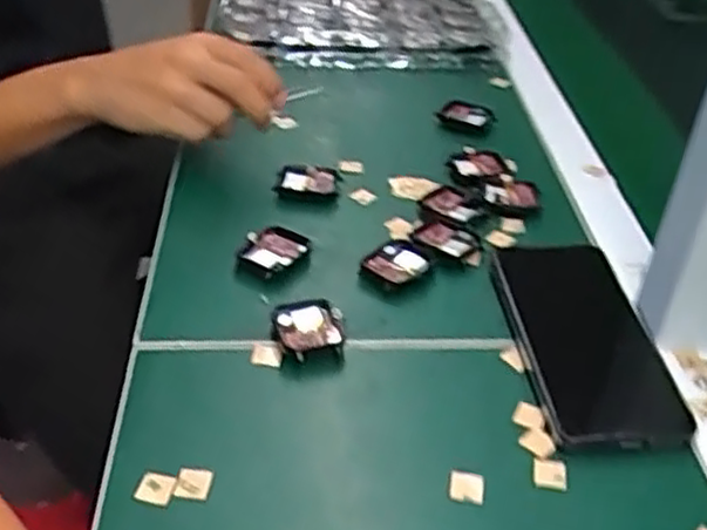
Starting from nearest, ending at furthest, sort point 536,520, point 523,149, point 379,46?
point 536,520, point 523,149, point 379,46

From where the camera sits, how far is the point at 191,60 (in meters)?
0.589

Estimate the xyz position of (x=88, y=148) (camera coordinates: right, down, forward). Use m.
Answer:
(-0.288, -0.127, 0.907)

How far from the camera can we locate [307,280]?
0.524 metres

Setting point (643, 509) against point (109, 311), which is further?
point (109, 311)

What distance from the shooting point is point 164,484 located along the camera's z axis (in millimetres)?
392

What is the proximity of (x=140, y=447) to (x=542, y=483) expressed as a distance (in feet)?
0.677

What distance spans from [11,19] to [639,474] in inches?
28.65

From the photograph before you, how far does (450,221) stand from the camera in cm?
58.0

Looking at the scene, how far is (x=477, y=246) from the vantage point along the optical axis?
0.553m

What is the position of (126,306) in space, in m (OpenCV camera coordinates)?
(-0.238, 0.044, 0.873)

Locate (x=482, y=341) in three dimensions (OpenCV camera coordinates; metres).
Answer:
(0.077, 0.046, 0.486)

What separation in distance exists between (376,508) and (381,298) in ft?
0.501

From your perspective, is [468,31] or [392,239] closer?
[392,239]

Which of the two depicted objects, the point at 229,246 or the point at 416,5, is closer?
the point at 229,246

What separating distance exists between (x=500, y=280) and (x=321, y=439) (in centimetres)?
16.9

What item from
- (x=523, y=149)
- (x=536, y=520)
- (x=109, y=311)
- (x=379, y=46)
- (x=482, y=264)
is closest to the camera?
(x=536, y=520)

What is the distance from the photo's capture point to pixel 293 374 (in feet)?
1.517

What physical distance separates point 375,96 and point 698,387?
16.74 inches

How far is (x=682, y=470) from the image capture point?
413 millimetres

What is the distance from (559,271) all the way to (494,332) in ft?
0.255

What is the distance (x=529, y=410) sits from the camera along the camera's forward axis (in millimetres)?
439

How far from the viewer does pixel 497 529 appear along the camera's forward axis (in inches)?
15.18
